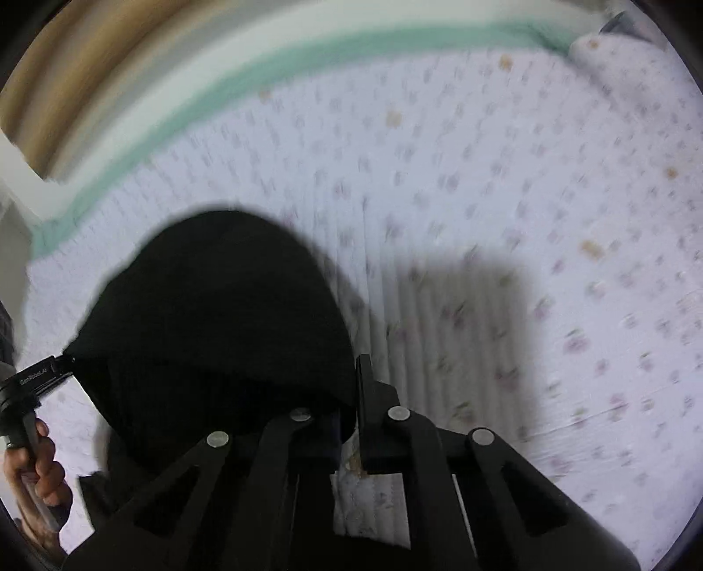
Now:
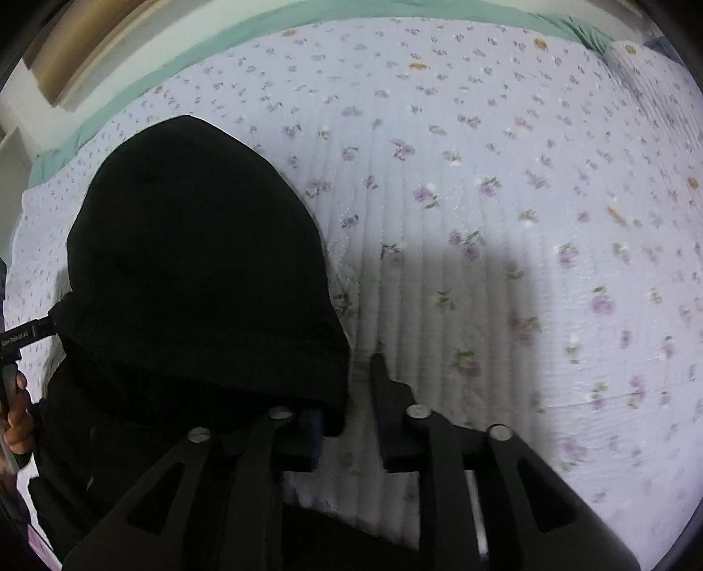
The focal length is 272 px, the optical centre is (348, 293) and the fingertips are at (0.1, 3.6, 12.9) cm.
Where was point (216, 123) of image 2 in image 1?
[215, 203]
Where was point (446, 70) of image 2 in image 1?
[420, 119]
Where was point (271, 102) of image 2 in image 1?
[262, 177]
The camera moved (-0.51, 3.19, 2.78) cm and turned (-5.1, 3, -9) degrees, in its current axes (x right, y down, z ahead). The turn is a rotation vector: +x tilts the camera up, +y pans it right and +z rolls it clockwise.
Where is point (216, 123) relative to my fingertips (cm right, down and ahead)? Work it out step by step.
Same point in image 1: (215, 203)
Lens distortion: too large to triangulate
Depth ~ 21.5 cm
Right of the camera ~ -13.7 cm
Down from the camera ~ -17.6 cm
From the fingertips = (right, down, depth) - fingertips = (-13.7, -17.6, 21.5) - (0.1, 3.6, 12.9) = (-13.8, -21.2, 8.6) cm
Between the fingers? no
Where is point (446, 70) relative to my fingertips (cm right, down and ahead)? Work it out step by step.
Same point in image 1: (420, 119)
Lens distortion: too large to triangulate
Depth ~ 17.6 cm
Right of the camera ~ 9.1 cm
Down from the camera ~ -20.8 cm
From the fingertips = (right, down, depth) - fingertips = (9.1, -20.8, 17.6) - (0.1, 3.6, 12.9) = (9.0, -24.4, 4.7) cm
Between the fingers? no
